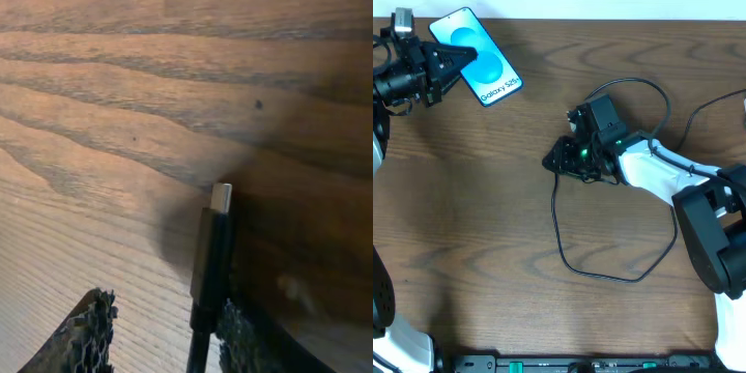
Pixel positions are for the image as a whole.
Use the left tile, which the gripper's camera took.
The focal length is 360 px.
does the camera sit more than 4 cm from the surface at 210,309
yes
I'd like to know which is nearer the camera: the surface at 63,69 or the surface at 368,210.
the surface at 368,210
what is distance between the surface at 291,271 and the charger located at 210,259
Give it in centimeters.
1.9 cm
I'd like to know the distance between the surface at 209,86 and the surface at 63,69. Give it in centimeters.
5.6 cm
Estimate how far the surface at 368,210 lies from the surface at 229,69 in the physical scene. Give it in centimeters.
4.1 cm
